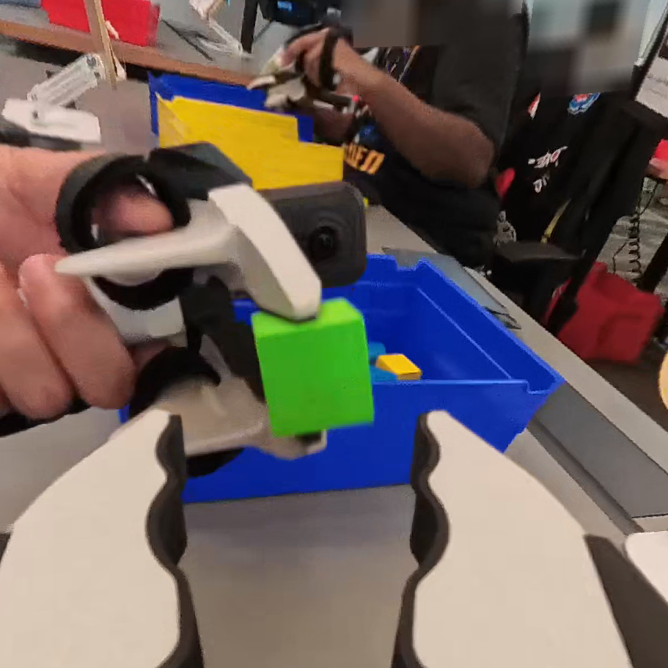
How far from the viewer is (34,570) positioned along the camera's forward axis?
76mm

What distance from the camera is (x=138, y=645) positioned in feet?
0.212

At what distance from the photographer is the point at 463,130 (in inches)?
45.34

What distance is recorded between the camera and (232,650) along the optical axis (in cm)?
28.0

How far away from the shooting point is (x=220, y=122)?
121.6 cm

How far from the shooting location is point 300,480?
0.393 metres

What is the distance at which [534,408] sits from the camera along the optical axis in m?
0.436

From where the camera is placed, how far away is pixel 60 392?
0.195 meters

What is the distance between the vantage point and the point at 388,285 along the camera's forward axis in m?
0.585
